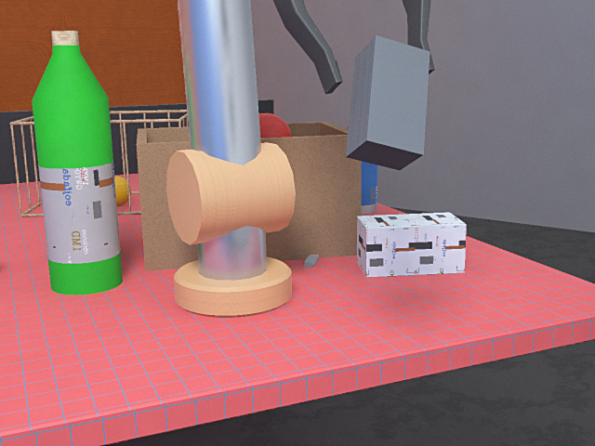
[INFO] distance camera to the bottle near 76,173: 0.853 m
[INFO] camera range to the box near 411,244: 0.928 m
[INFO] pixel 101,428 camera depth: 0.598 m
[INFO] the block near 389,104 distance from viewpoint: 0.537 m
[INFO] depth at pixel 237,229: 0.807 m
